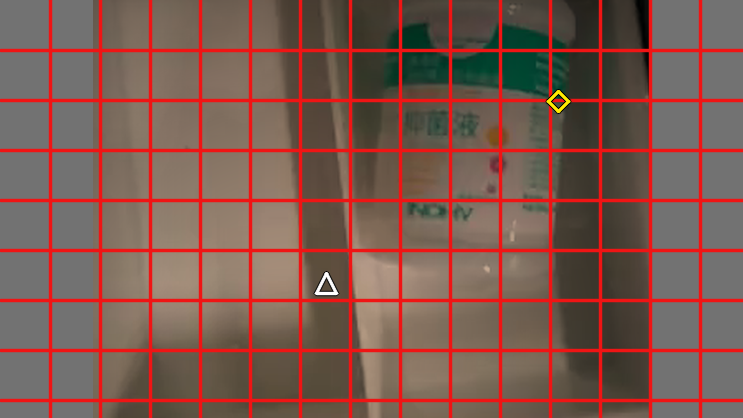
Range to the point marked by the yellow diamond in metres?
0.136
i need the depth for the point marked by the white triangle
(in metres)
0.182
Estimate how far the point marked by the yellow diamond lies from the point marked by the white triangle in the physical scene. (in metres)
0.083
